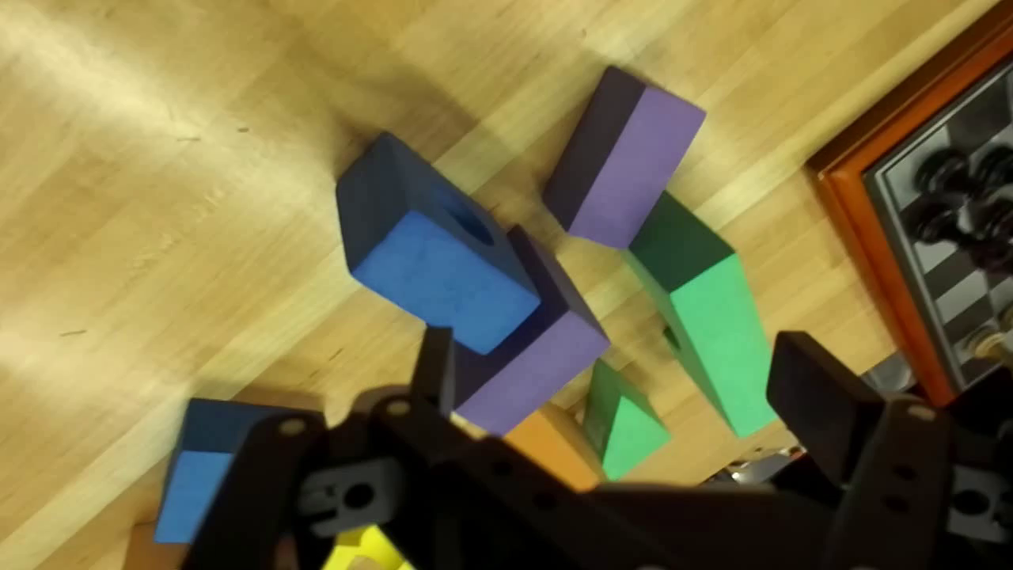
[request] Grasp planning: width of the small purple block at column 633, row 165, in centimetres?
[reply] 5.3 cm.
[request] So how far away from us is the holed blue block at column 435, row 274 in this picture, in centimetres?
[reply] 22.5 cm.
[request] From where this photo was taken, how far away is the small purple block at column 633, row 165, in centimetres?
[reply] 27.0 cm.
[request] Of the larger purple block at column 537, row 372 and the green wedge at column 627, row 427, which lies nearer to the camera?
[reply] The larger purple block.
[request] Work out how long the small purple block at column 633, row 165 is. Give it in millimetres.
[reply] 76 mm.
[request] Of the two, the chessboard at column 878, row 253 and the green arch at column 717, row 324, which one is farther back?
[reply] The chessboard.
